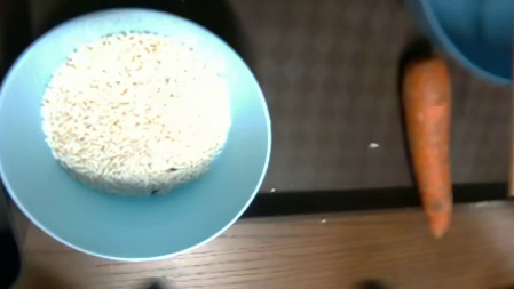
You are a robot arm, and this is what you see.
check: width of the carrot located at (426,81) < 0.01 meters?
(A) Yes (B) No
=> (B)
Can you tell how far the carrot located at (426,81) is from the camera?
(A) 0.227 meters (B) 0.384 meters
=> (A)
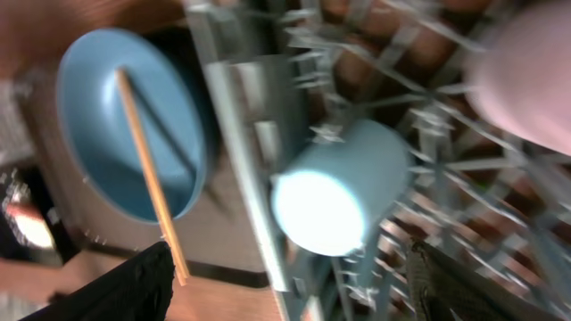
check: width of the light-blue cup located at (340,186) < 0.1 meters?
(A) Yes (B) No
=> (A)
Can you tell how far the light-blue cup located at (340,186) is from the camera?
(A) 0.148 meters (B) 0.081 meters (C) 0.045 meters (D) 0.025 meters
=> (A)
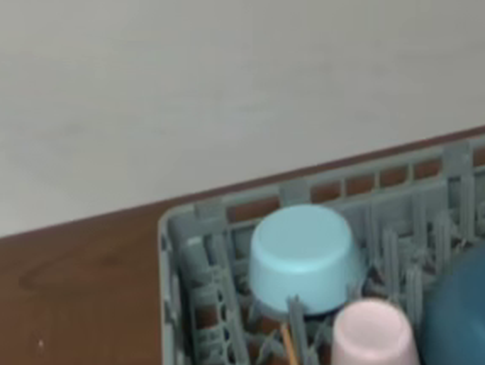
Can you tell how far the chopstick located at (287,336) is from the camera?
(A) 0.504 meters (B) 0.913 meters (C) 0.278 meters (D) 0.153 meters
=> (A)
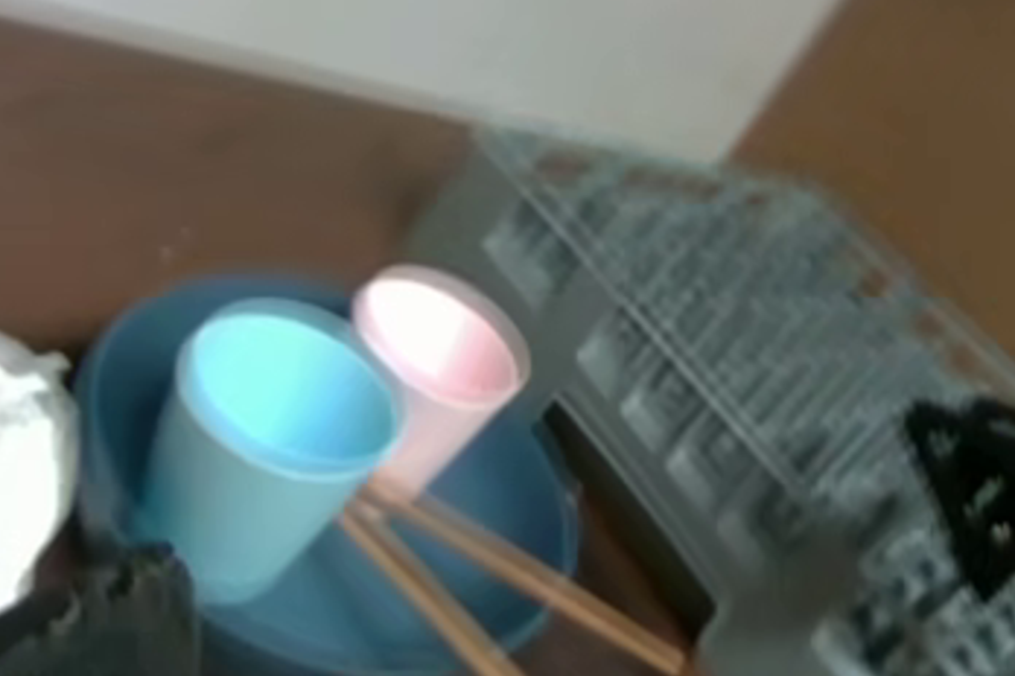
Can you tell how far the light-blue cup located at (284,412) is from the camera?
(A) 0.549 meters (B) 0.144 meters (C) 0.352 meters (D) 0.225 meters
=> (C)
